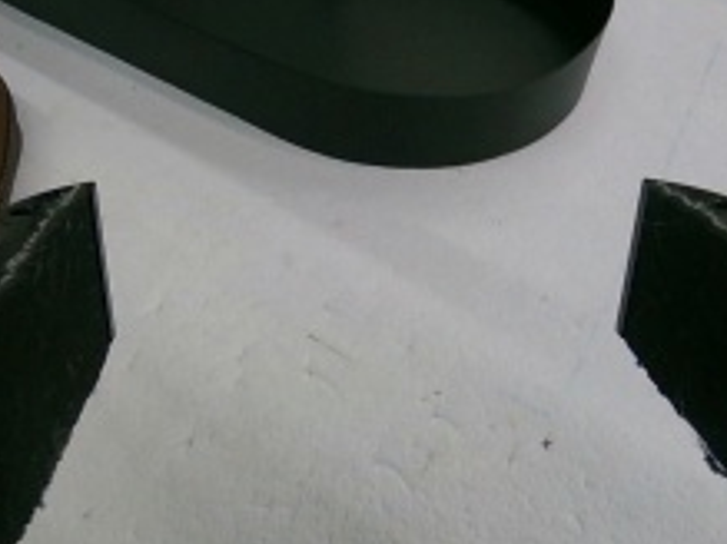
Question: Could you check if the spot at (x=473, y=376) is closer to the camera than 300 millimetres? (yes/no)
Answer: Yes.

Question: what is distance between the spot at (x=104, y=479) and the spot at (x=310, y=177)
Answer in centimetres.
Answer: 11.5

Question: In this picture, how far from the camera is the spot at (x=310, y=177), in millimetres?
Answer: 234

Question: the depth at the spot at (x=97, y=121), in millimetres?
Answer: 244

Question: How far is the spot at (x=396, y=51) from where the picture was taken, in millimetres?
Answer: 284

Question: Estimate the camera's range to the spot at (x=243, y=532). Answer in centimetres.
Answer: 15.8

